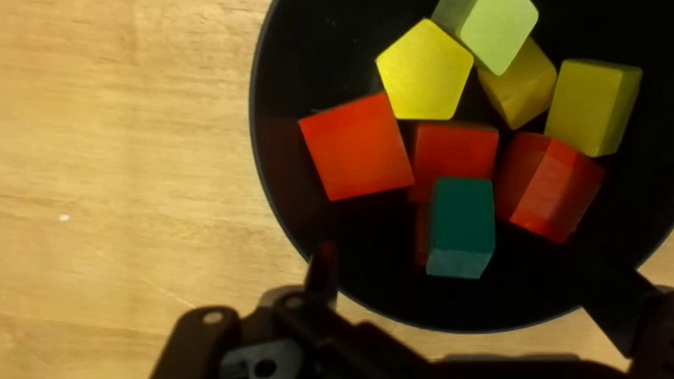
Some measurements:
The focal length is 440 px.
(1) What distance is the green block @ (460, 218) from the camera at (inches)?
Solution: 7.0 inches
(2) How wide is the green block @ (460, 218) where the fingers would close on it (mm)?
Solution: 25 millimetres
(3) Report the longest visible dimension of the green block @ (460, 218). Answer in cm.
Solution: 4.2 centimetres
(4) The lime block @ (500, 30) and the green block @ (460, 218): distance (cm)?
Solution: 7.5 centimetres
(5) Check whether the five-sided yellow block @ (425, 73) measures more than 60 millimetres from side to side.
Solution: No
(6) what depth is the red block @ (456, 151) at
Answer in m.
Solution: 0.197 metres
